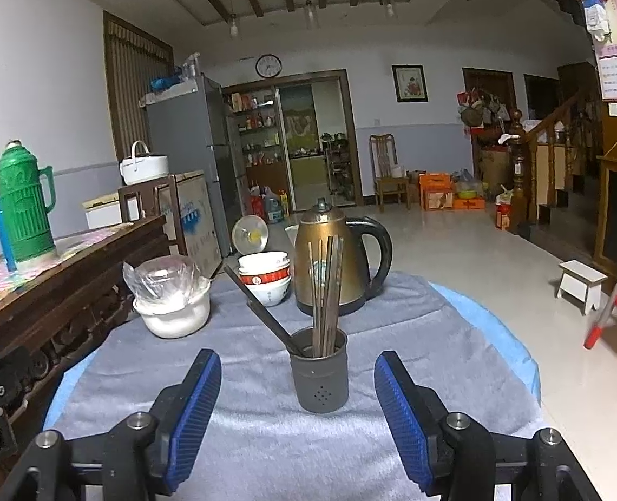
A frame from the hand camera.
Is the point at (326, 111) in excess of 2 m from the lens?

Yes.

For this image, determine the depth of the spot at (581, 279).

1.42 m.

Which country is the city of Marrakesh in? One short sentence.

Marrakesh is in Morocco.

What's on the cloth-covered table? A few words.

Kettle, bowls, chopsticks in a holder, plastic bag

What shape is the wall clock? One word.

Round

The grey metal holder at (320, 369) closer than 0.24 m to the lens?

No.

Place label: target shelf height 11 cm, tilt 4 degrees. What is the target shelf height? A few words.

11 cm

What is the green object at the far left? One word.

Thermos

